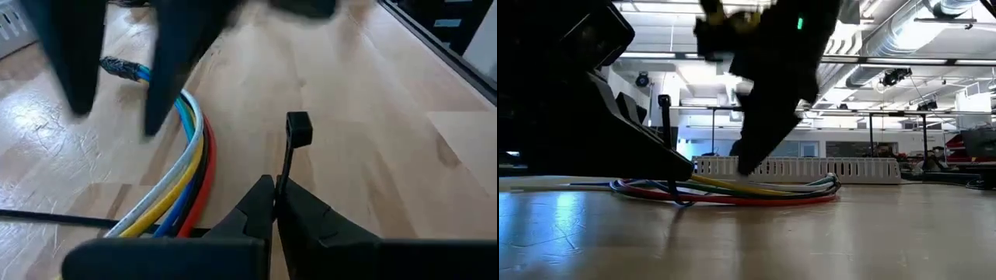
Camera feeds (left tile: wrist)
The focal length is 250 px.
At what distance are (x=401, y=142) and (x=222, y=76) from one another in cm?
16.2

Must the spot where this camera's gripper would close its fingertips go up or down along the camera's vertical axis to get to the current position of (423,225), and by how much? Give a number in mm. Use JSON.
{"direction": "down", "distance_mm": 23}

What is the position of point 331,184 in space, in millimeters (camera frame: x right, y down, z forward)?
(47, 24, 146)

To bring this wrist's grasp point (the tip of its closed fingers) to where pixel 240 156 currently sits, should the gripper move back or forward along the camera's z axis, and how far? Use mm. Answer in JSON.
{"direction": "forward", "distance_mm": 55}

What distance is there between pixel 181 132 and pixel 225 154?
42mm

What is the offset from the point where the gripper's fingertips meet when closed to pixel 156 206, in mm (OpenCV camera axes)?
(-54, 11, 6)

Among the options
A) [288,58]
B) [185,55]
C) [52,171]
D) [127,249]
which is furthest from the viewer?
[288,58]

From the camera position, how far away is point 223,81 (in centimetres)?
23.6

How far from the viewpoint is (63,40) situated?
0.118m

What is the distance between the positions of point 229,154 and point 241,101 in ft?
0.202

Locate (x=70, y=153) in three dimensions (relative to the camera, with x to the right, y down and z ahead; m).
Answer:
(-0.125, 0.008, 0.173)

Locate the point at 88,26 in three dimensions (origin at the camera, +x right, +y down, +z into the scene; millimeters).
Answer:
(-85, -60, 130)

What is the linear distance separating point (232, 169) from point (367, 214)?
0.262 feet

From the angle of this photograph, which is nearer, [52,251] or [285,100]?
[52,251]

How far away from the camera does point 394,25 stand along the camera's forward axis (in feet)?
1.061

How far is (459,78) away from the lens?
219 mm

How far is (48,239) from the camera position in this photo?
0.128 meters

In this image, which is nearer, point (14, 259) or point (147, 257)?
point (147, 257)

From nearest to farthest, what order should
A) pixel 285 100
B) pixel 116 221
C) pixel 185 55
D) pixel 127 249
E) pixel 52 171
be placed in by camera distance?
pixel 127 249
pixel 185 55
pixel 116 221
pixel 52 171
pixel 285 100

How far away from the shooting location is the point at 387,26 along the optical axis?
0.320 m

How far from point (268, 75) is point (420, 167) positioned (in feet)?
0.483

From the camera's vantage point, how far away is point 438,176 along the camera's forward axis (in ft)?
0.477

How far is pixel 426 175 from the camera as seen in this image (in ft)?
0.480

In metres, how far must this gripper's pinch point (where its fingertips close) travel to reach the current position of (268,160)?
0.052

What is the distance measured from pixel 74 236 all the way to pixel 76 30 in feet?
0.342

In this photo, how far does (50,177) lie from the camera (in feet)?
0.519

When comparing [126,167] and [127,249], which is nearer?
[127,249]
